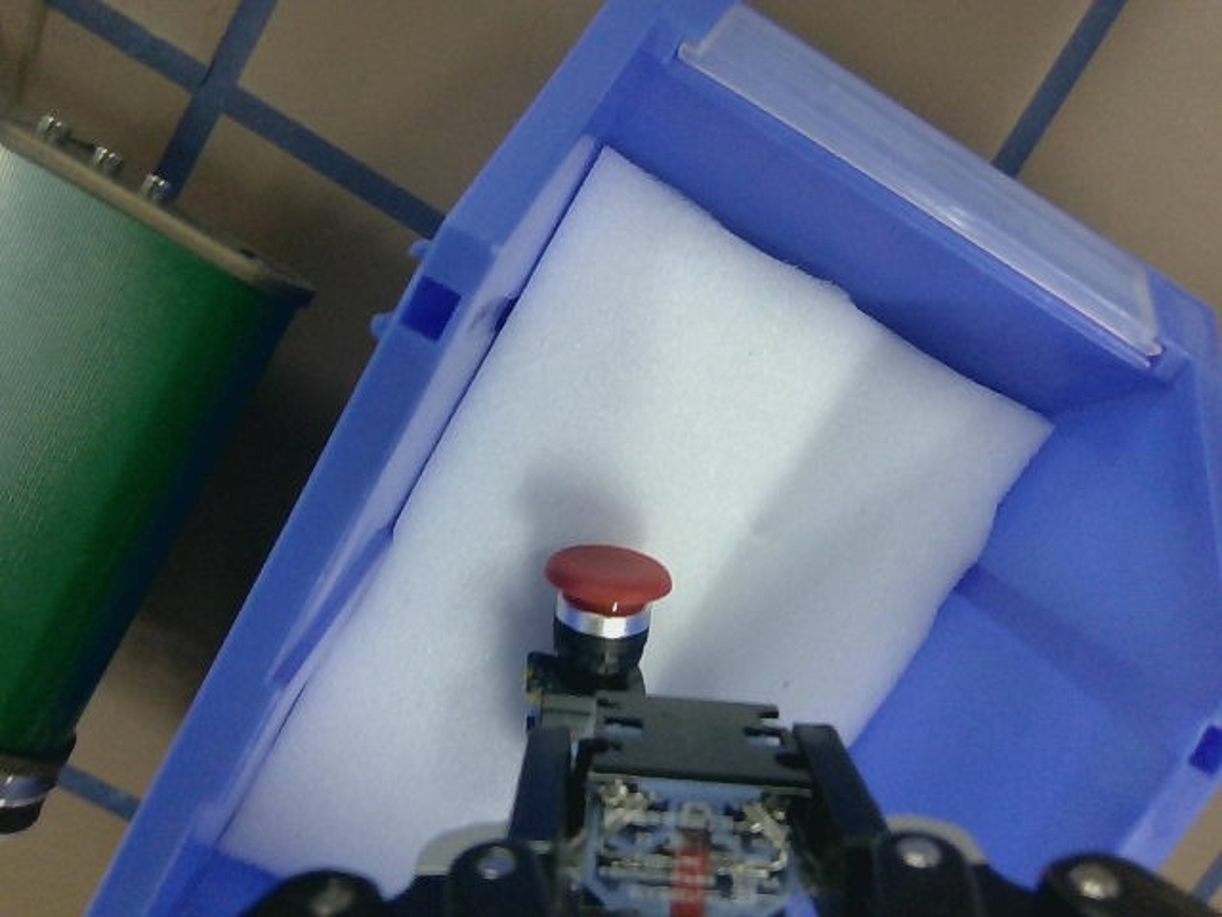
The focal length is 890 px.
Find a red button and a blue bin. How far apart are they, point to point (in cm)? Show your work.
Red button: pixel (608, 581), depth ≈ 25.9 cm
Blue bin: pixel (1051, 725), depth ≈ 23.7 cm
Difference in the image plane ≈ 12.4 cm
Depth difference = 25.9 - 23.7 = 2.2 cm
Straight-line distance = sqrt(difference in the image plane^2 + depth difference^2) = sqrt(12.4^2 + 2.2^2) = 12.6 cm
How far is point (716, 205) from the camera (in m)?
0.27
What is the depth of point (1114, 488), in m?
0.26
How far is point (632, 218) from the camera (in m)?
0.27
